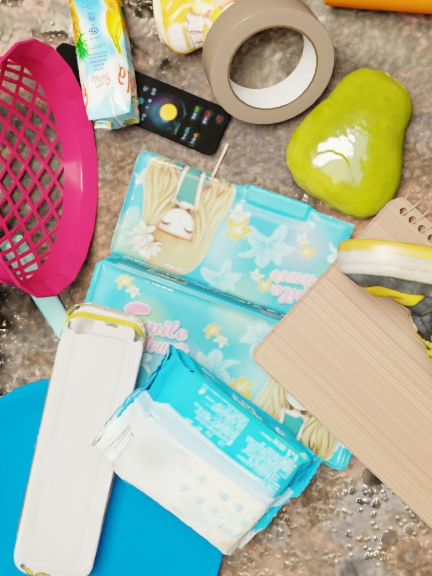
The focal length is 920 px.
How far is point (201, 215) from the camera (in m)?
0.71
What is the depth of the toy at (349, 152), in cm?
68.4
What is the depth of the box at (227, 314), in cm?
69.0
